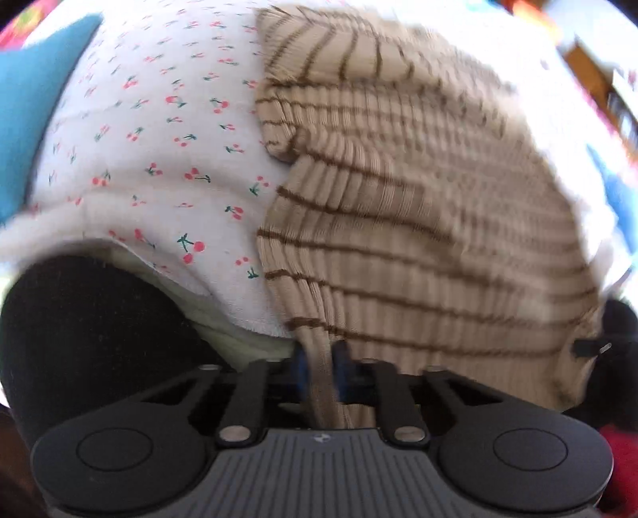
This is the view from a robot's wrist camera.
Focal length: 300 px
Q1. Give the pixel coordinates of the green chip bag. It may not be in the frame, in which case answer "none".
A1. none

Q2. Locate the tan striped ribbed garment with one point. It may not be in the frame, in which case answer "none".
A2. (419,207)

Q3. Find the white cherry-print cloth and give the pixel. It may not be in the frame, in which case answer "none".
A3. (160,152)

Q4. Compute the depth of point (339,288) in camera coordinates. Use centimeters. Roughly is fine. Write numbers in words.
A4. eighteen centimetres

